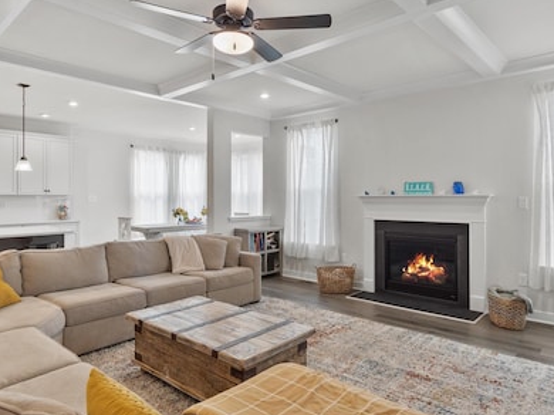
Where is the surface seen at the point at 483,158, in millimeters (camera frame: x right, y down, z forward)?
(2322, -564, 4404)

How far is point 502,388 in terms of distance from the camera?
2.67m

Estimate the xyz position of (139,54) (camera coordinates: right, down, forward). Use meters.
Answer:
(-1.36, -1.51, 3.77)

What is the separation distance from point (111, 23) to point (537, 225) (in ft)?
14.5

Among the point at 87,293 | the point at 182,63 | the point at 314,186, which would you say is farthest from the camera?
the point at 314,186

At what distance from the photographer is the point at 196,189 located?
9.32 metres

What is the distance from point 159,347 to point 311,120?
4232 mm

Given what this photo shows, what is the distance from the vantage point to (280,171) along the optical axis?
636 centimetres

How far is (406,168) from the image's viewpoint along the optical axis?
4993 mm

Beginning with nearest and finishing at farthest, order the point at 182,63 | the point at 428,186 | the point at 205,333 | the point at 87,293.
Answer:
the point at 205,333
the point at 87,293
the point at 182,63
the point at 428,186

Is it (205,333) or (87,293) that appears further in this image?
(87,293)

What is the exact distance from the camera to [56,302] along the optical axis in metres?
3.09

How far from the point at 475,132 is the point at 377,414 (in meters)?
3.81

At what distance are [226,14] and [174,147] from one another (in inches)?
268

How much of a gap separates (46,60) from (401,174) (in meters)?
4.25

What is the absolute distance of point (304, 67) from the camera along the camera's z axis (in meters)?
4.14

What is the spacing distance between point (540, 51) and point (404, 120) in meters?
1.59

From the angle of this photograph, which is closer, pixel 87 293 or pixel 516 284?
pixel 87 293

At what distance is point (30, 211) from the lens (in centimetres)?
688

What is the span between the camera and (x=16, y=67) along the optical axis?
12.3 ft

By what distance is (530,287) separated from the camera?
4.11 metres

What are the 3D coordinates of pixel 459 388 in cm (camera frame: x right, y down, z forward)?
(122, 120, 266)

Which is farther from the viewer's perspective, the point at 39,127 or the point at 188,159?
the point at 188,159
